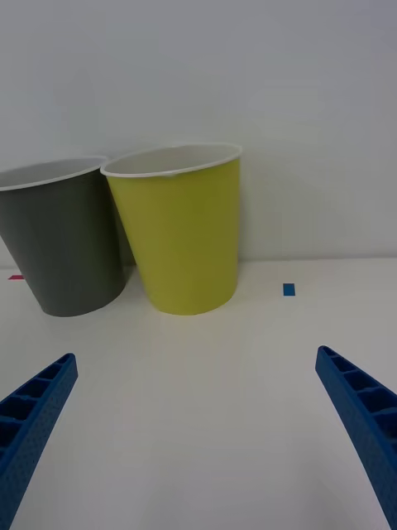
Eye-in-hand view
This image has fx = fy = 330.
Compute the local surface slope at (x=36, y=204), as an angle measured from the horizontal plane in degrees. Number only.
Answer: 82
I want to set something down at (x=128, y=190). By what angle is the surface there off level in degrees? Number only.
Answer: 82
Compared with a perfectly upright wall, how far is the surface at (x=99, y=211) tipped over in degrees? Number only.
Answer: 3
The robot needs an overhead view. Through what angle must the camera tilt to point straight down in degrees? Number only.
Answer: 62
